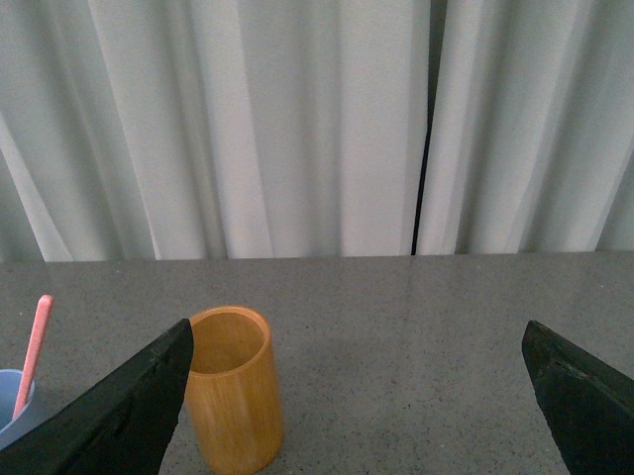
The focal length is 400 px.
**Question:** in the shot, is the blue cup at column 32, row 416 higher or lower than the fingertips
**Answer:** Lower

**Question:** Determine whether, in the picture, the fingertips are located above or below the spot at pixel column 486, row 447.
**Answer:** Above

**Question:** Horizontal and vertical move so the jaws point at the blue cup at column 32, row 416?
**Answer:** Left by 0.226 m / down by 0.195 m

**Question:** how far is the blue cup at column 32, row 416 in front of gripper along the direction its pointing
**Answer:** Around 0.115 m

